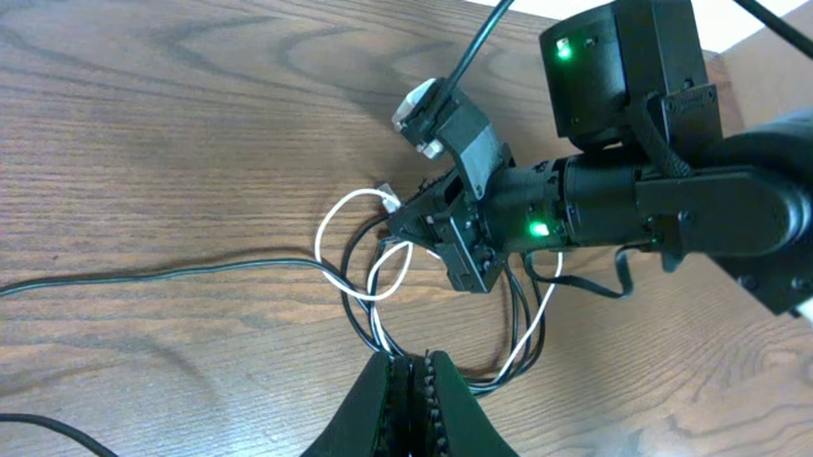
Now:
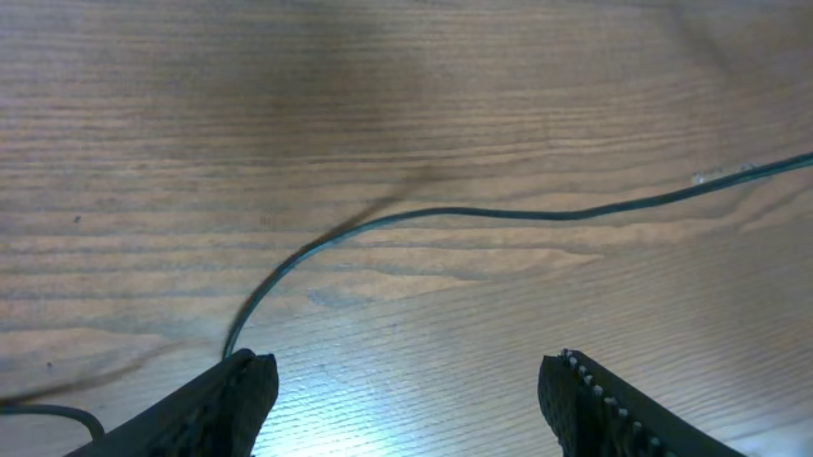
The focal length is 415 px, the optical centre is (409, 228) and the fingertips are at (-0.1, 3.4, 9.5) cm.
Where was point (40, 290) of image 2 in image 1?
[16, 312]
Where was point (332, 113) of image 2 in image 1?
[265, 183]
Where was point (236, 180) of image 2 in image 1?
[188, 230]
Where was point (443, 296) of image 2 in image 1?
[347, 320]
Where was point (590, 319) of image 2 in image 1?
[461, 339]
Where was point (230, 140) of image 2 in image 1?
[185, 200]
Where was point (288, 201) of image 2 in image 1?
[228, 246]
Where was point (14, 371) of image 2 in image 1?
out of view
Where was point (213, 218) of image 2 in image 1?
[167, 258]
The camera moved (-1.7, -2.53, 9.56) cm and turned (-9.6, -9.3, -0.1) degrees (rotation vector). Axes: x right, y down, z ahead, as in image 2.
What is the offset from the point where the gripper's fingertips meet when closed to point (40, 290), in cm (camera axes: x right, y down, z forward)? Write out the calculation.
In image 1: (16, 312)
Lens distortion: small
With the camera's turn undone = (16, 312) rotated by (9.6, 9.3, 0.1) degrees = (133, 235)
Disparity in x = 133 - 40 = 93 px
Pixels from centre = 133 - 409 = -276 px
Depth = (focal length × move right - pixels from centre × move ahead) / disparity = (415 × (-1.7) - (-276) × 9.56) / 93 = (-705.5 - (-2638.56)) / 93 = 1933.06 / 93 = 20.8 cm
Right of the camera ≈ -18.8 cm
Down from the camera ≈ 3.1 cm
From the fingertips = (right, down, depth) - fingertips = (-18.8, 3.1, 20.8) - (-0.1, 3.4, 9.5) = (-18.7, -0.3, 11.3) cm
Between the fingers? no
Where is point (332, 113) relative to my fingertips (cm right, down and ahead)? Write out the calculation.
In image 1: (265, 183)
Lens distortion: small
With the camera's turn undone = (265, 183) rotated by (9.6, 9.3, 0.1) degrees = (334, 114)
Disparity in x = 334 - 332 = 2 px, too small to triangulate
Estimated depth ≈ 25.7 cm
Right of the camera = (x - centre x) × depth / focal length = (332 - 409) × 25.7 / 415 = -4.8 cm
Down from the camera = (y - centre y) × depth / focal length = (113 - 228) × 25.7 / 415 = -7.1 cm
From the fingertips = (right, down, depth) - fingertips = (-4.8, -7.1, 25.7) - (-0.1, 3.4, 9.5) = (-4.7, -10.5, 16.2) cm
Between the fingers? no
